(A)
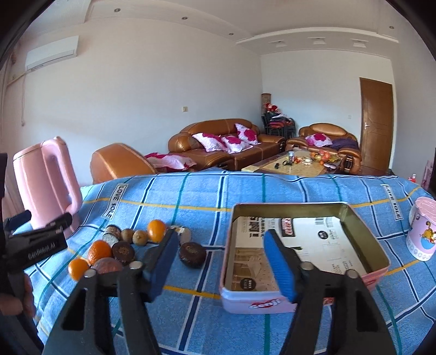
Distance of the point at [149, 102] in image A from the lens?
2.05m
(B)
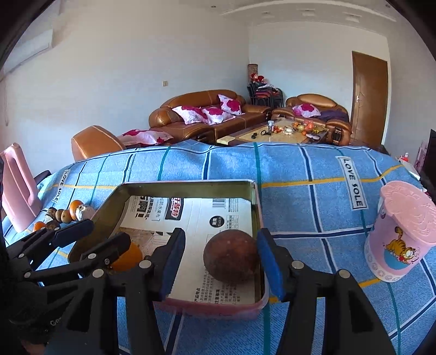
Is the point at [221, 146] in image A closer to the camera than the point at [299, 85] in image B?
yes
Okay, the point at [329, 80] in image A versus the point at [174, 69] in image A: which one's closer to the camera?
the point at [174, 69] in image A
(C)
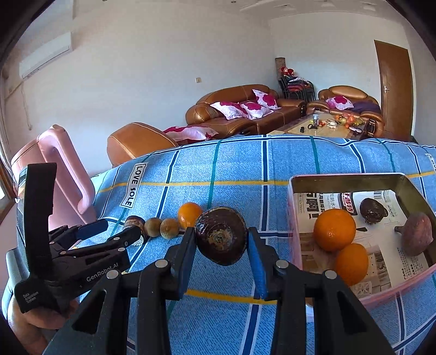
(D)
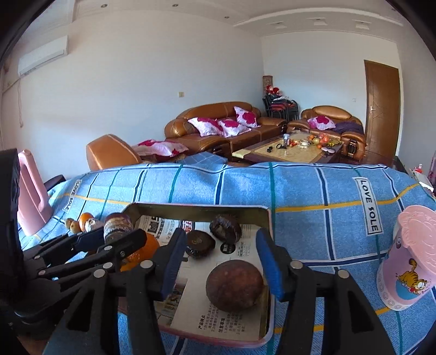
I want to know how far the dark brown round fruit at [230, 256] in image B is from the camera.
0.12m
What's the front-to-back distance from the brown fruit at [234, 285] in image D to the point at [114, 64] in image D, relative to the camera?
1.35m
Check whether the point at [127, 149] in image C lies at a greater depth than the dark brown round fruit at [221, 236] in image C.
yes
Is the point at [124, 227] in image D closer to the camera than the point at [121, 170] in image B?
yes
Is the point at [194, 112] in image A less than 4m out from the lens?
yes
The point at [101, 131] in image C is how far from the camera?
1.62m
